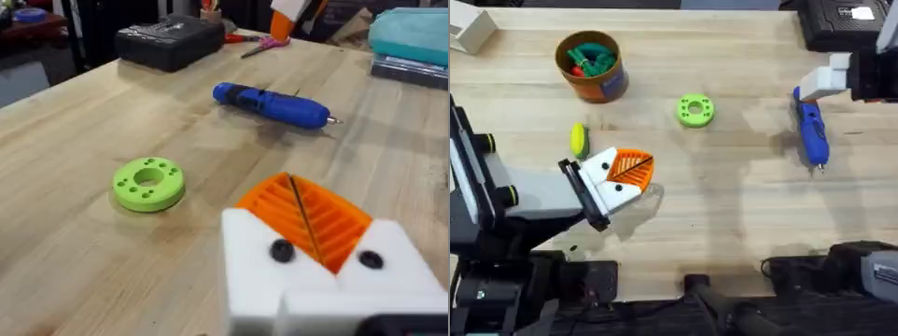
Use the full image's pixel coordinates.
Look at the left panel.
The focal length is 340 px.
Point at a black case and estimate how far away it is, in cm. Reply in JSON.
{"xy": [169, 39], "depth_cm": 72.6}
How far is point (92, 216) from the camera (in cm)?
39.6
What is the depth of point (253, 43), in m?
0.907
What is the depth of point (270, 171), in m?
0.471
